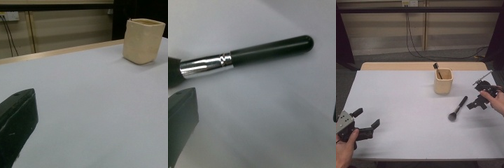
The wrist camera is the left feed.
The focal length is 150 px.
the cup at (143, 40)_width (centimeters) = 9.7
